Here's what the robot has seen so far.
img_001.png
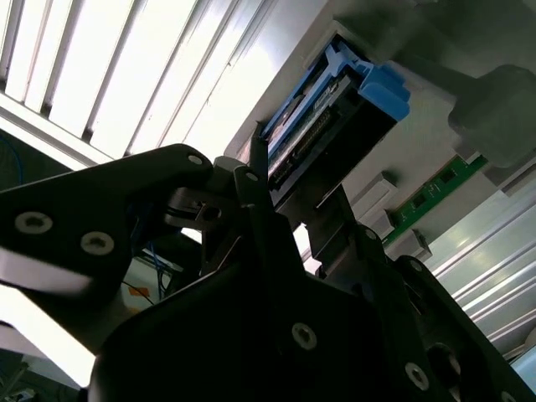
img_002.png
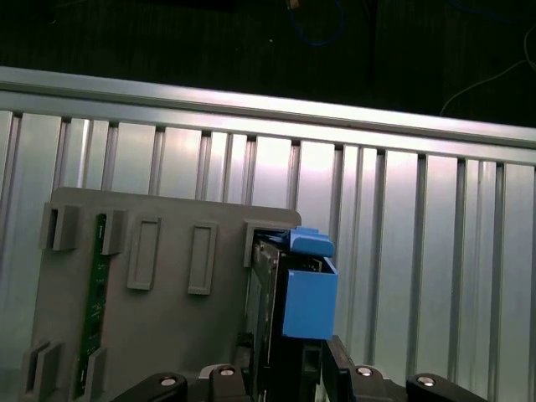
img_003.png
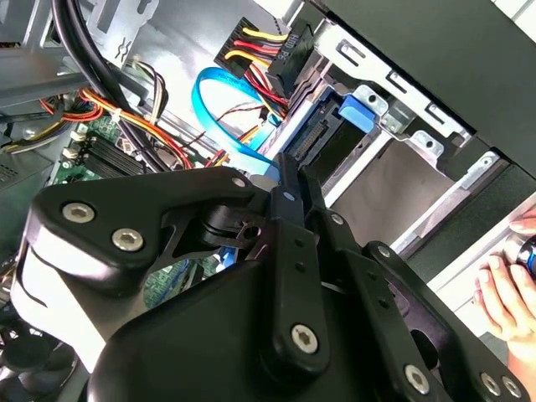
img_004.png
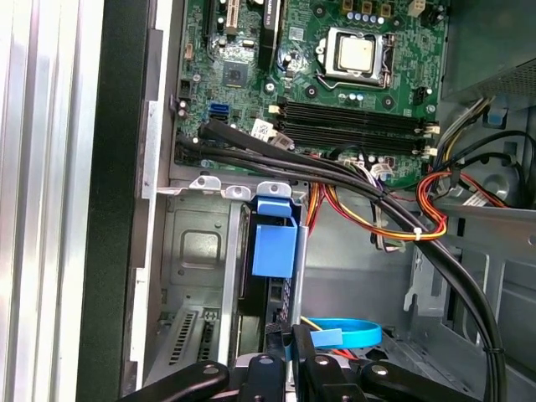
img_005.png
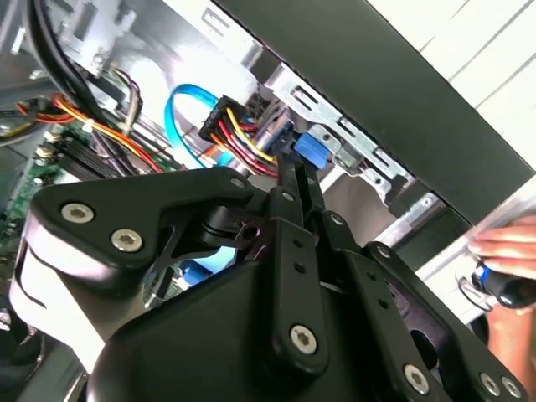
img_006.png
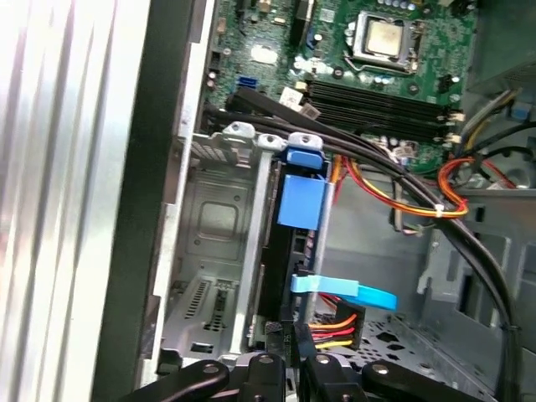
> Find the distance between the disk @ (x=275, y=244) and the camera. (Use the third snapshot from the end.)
About 0.167 meters.
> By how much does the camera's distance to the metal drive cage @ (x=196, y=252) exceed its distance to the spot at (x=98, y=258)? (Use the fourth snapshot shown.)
About 0.172 meters.
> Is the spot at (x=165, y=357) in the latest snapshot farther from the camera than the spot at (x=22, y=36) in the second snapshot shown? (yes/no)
No.
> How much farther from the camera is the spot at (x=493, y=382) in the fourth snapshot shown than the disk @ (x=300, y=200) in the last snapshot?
0.035 meters.
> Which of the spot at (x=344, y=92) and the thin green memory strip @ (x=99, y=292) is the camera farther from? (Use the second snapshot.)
The spot at (x=344, y=92).
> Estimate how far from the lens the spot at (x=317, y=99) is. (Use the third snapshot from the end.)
About 0.306 meters.
